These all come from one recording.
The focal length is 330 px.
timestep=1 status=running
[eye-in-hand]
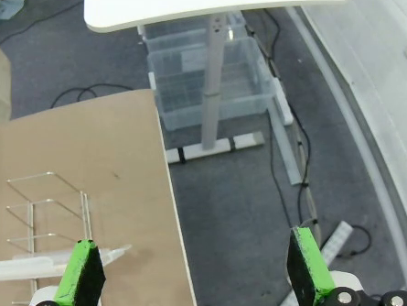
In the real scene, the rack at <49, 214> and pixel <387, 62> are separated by 1367 millimetres, point to point.
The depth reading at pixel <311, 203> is 1369 millimetres.
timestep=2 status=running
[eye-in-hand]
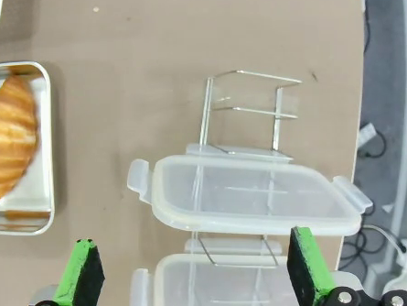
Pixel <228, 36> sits 383 millimetres from the camera.
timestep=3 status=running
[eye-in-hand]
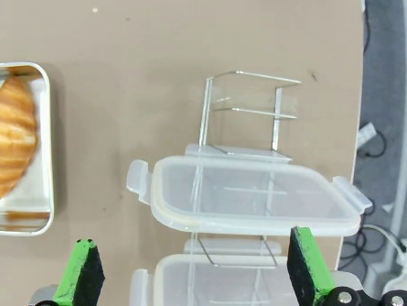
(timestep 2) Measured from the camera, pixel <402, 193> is 1446 millimetres away.
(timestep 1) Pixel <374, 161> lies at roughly 1446 millimetres from the camera.
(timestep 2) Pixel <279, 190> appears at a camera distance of 307 millimetres.
